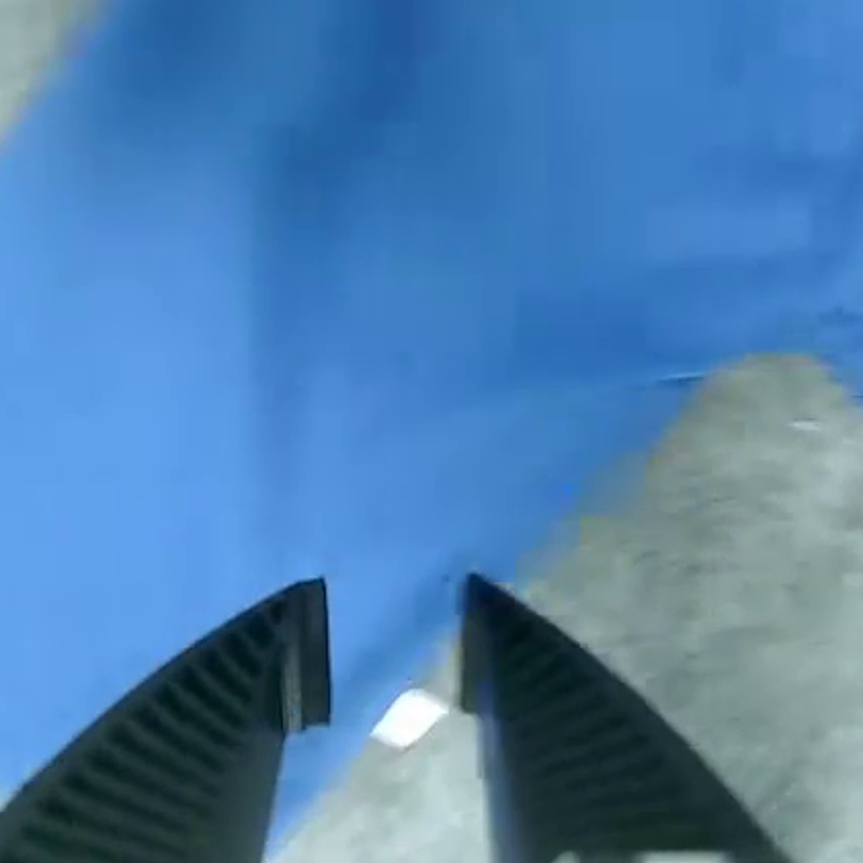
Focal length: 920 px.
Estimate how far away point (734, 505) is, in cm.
21.1
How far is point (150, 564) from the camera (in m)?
0.220
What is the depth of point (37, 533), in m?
0.218
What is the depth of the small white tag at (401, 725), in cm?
24.4
